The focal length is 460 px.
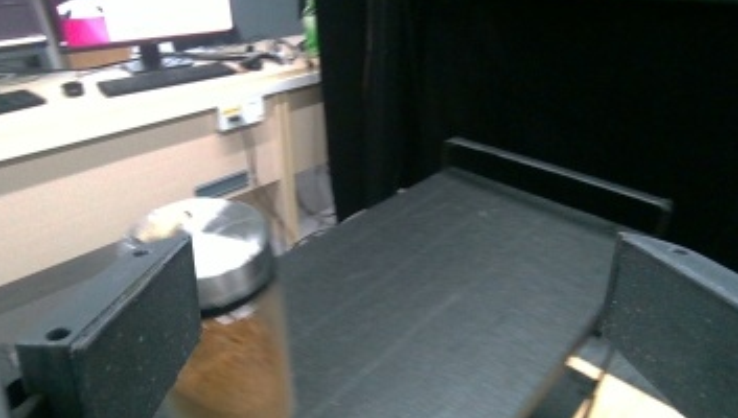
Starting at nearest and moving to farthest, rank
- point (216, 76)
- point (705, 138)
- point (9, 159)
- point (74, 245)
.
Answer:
point (705, 138) → point (9, 159) → point (74, 245) → point (216, 76)

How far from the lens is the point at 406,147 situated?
1.562 metres

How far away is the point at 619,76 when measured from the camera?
108.0cm

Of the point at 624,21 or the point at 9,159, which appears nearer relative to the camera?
the point at 624,21

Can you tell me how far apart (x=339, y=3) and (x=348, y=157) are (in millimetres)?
469

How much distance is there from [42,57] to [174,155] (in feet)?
2.642

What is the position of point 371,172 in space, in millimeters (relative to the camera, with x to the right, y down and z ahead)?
(5, -118, 1491)

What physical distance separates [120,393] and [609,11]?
125.0 centimetres

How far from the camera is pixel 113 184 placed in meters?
1.438

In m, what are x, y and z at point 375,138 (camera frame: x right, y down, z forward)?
(0.018, -0.218, 1.436)

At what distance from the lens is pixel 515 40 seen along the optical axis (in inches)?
48.65

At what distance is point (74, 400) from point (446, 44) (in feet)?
4.770

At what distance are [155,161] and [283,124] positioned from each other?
1.569ft

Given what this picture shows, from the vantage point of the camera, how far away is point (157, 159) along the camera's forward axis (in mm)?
1503

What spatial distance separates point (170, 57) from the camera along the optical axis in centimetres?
191.0

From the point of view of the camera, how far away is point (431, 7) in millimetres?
1388

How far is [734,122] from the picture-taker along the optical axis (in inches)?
37.48

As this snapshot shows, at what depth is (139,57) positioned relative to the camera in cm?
193.8

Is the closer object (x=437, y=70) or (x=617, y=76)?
(x=617, y=76)

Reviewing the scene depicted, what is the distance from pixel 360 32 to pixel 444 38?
252mm

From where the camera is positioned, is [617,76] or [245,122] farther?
[245,122]

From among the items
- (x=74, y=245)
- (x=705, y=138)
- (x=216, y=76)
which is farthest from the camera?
(x=216, y=76)

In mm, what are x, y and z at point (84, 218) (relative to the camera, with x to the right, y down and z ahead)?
(-913, 30, 1416)
